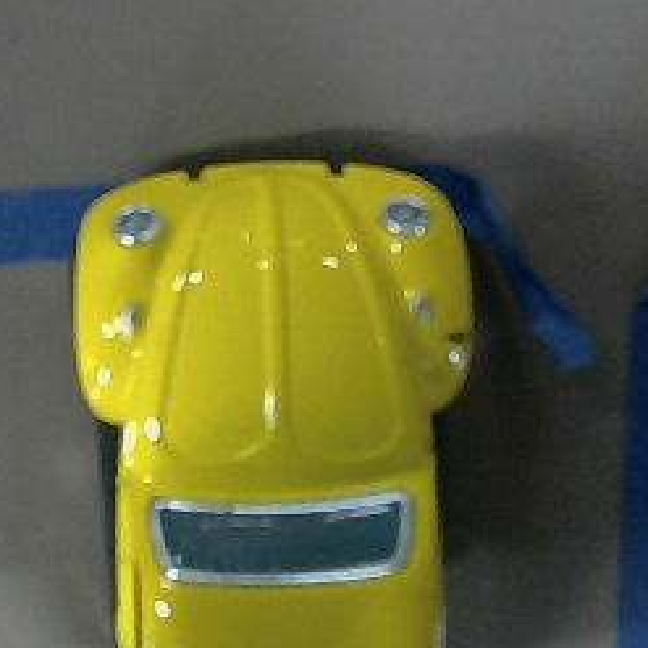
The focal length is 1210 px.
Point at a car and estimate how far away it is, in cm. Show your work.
Pixel: (276, 313)
Opposite edges: (111, 529), (439, 529)
Size in the image = 439 - 111 = 328 px
Actual size ≈ 3.9 cm
Depth = focal length * actual size / size in the image = 1210 * 3.9 / 328 = 14.4 cm
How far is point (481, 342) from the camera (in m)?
0.17
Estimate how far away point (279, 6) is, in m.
0.15
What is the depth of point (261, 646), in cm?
14.2
